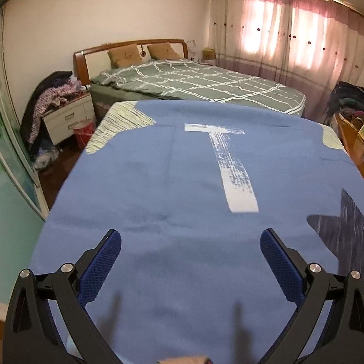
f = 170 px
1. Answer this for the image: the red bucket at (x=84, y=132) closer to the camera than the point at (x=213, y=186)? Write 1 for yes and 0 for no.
0
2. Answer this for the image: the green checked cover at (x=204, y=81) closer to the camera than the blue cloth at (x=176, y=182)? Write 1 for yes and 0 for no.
0
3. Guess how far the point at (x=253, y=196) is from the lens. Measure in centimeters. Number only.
21
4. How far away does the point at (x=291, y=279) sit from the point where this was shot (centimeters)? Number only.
6
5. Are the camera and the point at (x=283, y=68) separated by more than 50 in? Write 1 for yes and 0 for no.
1
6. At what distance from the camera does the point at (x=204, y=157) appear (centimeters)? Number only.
26
